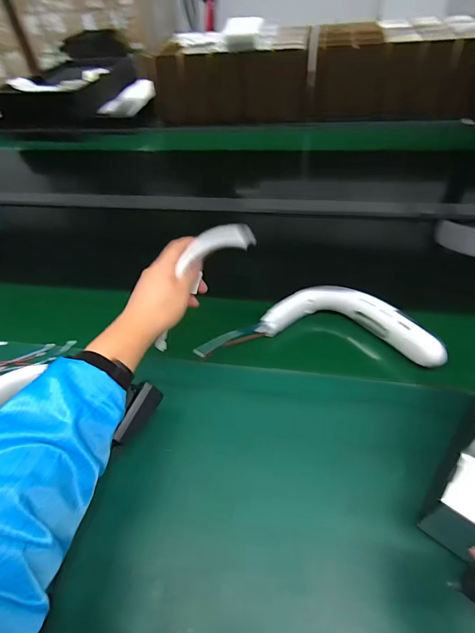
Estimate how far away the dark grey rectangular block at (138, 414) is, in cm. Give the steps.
Opposite edges: (152, 384), (113, 446)
Actual span ≈ 7.9 cm
Span in the image = √((152 − 113)² + (446 − 384)²) = 73 px
Focal length ≈ 360 px
Distance = focal length × actual span ÷ span in the image = 360 × 7.9 ÷ 73 = 39.0 cm
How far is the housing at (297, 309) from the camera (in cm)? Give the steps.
Opposite edges: (195, 348), (448, 360)
Actual span ≈ 36.2 cm
Span in the image = √((448 − 195)² + (360 − 348)²) = 253 px
Distance = focal length × actual span ÷ span in the image = 360 × 36.2 ÷ 253 = 51.5 cm
